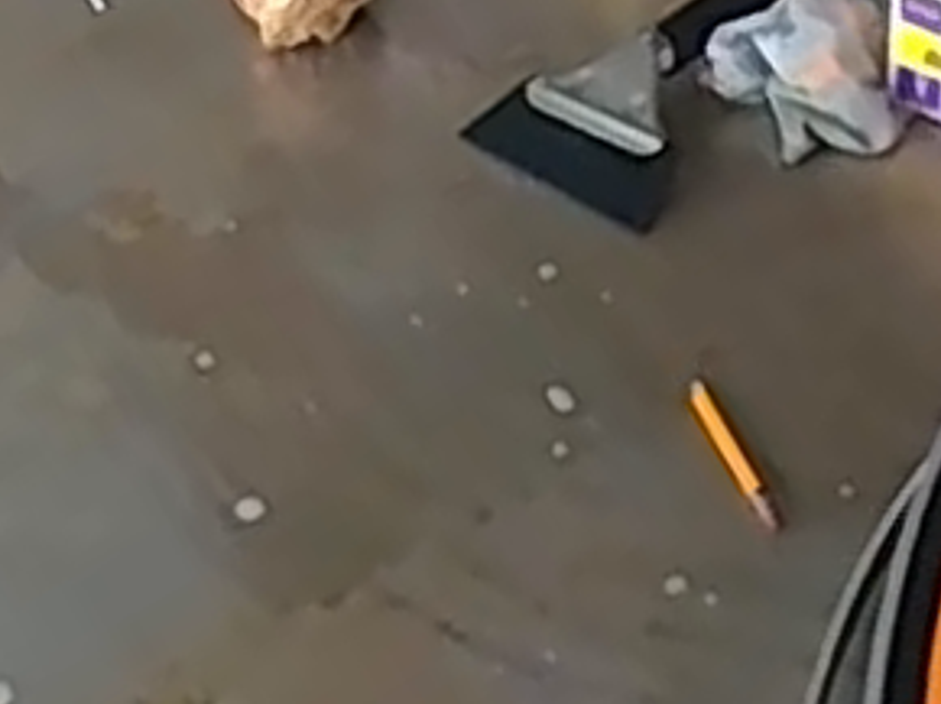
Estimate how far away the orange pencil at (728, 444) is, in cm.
83.6
